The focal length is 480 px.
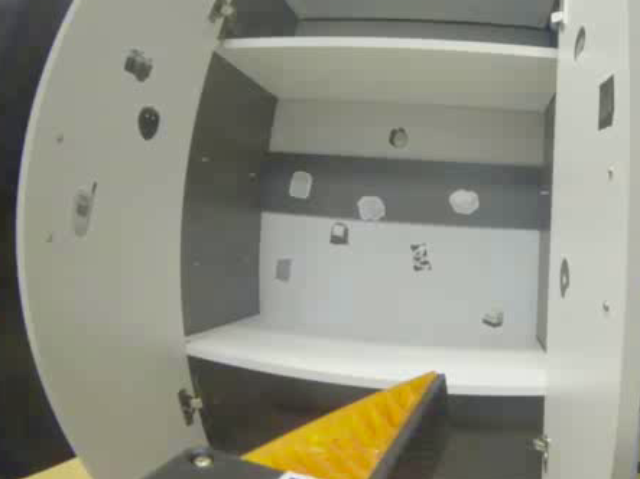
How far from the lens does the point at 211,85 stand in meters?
0.668

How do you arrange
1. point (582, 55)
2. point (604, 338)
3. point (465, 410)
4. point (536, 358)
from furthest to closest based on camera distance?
point (465, 410), point (536, 358), point (582, 55), point (604, 338)

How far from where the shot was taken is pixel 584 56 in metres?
0.342

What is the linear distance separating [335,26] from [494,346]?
73.0 centimetres

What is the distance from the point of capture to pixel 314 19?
84.5 cm

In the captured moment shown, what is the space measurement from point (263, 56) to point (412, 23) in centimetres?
31.8

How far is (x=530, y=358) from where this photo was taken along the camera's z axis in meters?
0.629

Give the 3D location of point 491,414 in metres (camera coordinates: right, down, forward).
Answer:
(0.292, 0.394, 0.806)

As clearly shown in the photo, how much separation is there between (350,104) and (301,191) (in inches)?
8.00

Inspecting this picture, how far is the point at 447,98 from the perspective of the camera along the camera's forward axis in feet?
2.476

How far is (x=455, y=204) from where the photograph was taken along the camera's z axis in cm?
79.4

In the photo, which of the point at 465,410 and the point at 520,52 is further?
the point at 465,410

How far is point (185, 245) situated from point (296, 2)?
0.519 metres

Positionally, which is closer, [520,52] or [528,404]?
[520,52]

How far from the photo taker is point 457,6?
694mm

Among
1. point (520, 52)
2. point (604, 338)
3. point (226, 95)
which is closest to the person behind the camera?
point (604, 338)

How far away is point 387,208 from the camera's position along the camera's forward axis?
833 millimetres

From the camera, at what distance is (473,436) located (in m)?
0.763

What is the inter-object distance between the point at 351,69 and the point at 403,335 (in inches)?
20.71

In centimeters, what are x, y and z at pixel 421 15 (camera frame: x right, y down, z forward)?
(15.0, -46.1, 75.1)

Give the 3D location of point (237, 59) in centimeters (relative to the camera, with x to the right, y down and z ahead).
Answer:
(-15.8, -30.2, 69.4)

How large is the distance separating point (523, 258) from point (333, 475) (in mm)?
751
